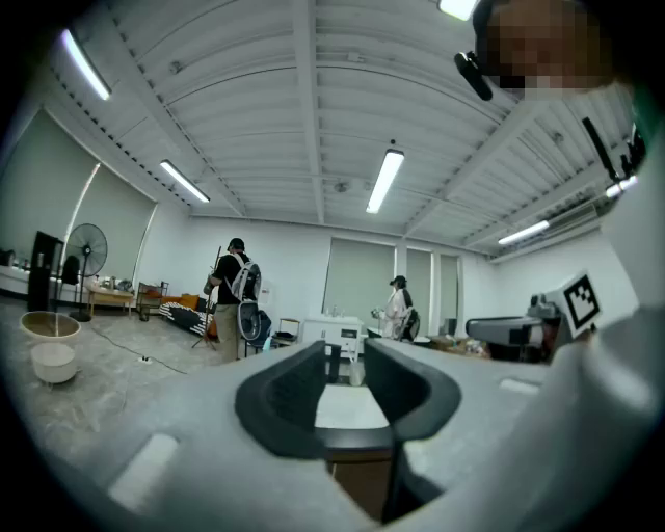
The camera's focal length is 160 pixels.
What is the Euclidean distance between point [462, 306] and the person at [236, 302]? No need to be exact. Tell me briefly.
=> Around 4.5 metres.
